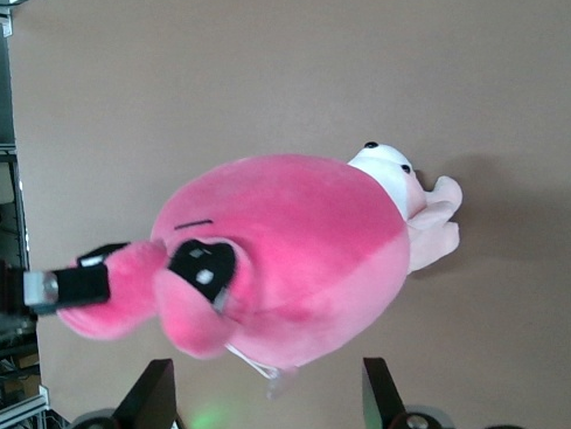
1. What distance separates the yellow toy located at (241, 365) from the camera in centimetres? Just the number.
no yellow toy in view
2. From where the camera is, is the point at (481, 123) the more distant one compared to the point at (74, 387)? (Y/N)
N
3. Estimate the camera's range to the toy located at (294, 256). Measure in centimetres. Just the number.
24.3
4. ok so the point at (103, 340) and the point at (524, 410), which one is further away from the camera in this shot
point at (103, 340)
